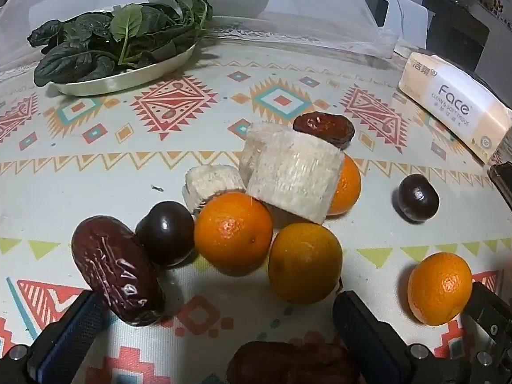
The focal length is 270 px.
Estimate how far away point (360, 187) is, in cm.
12.7
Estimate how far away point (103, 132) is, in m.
0.187
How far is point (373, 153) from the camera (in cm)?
17.5
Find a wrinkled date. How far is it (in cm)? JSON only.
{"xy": [110, 259], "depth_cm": 9.2}
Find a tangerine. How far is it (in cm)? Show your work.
Location: (233, 233)
Edge pixels: (215, 267), (252, 197)
Size in pixels = √((252 - 215)² + (267 - 197)²) = 79 px
True size ≈ 3.1 cm
Depth = focal length × true size / size in pixels = 270 × 3.1 / 79 = 10.6 cm
